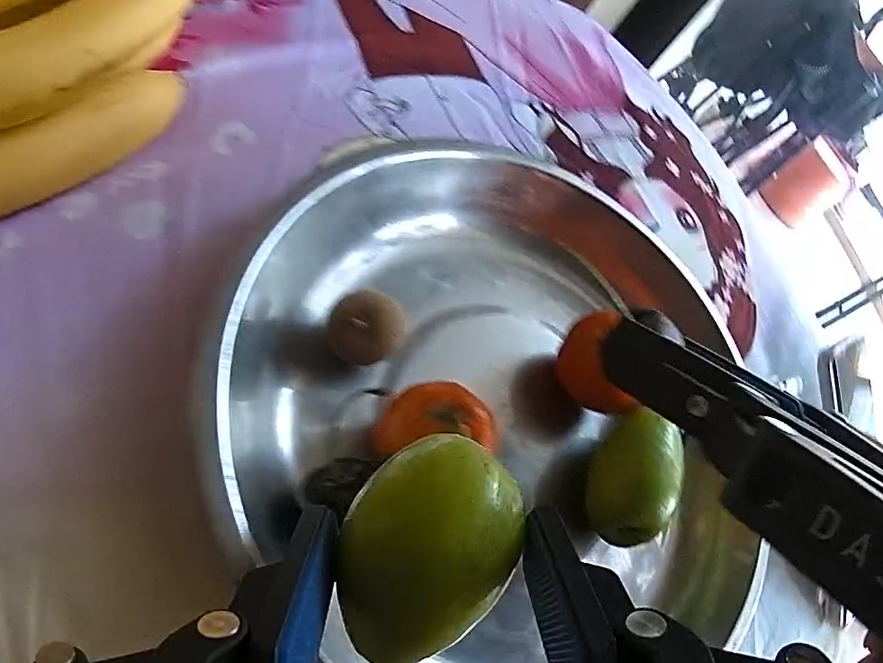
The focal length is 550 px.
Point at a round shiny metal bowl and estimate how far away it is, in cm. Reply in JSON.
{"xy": [265, 266], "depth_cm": 16.0}
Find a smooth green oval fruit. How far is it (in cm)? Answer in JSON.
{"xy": [429, 550], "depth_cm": 10.5}
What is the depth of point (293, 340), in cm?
17.9
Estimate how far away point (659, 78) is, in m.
0.998
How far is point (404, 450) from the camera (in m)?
0.120
